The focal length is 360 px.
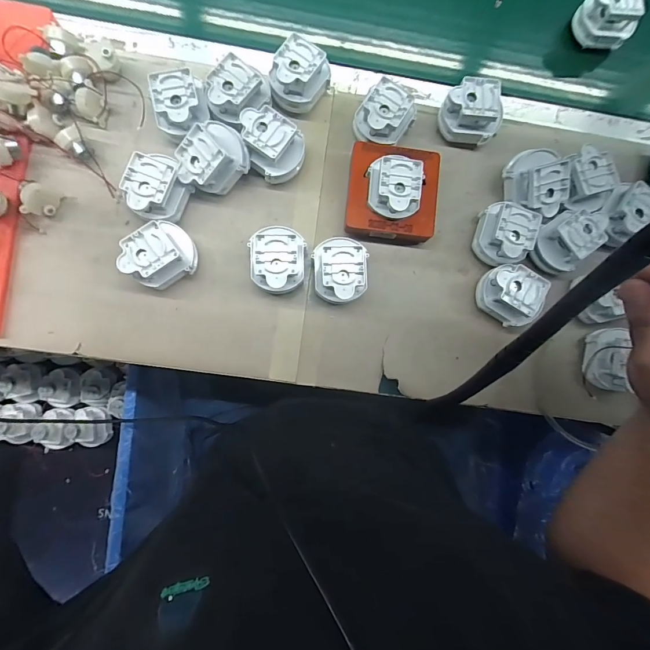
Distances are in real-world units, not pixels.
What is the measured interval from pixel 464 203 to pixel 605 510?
35.8 centimetres

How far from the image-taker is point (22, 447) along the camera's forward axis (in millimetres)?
650

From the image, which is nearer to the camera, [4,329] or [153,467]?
[4,329]

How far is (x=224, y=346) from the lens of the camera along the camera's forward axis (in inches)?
15.92

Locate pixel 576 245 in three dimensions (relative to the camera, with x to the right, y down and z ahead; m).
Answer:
(0.267, -0.084, 0.382)

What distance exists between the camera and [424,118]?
43.7 cm

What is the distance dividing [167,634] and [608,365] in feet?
1.51

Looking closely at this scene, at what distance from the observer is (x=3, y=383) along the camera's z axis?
2.032 feet

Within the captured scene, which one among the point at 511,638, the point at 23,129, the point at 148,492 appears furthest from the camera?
the point at 148,492

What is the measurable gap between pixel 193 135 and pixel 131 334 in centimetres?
21.9

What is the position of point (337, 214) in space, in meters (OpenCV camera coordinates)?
(0.014, -0.128, 0.415)

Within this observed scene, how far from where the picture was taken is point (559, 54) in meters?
0.47

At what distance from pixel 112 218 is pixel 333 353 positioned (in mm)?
292

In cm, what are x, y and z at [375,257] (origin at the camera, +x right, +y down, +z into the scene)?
(5.8, -7.9, 41.9)

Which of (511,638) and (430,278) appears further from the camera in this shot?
(430,278)

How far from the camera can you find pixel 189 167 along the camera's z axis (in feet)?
1.23

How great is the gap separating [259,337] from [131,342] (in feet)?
0.46

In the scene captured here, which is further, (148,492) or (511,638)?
(148,492)

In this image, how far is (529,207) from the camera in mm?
395

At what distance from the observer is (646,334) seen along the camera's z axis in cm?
24.7

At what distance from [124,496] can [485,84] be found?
72.2 cm

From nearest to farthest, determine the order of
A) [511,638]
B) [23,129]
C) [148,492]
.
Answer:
[511,638]
[23,129]
[148,492]

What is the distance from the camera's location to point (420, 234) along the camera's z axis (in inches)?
15.70
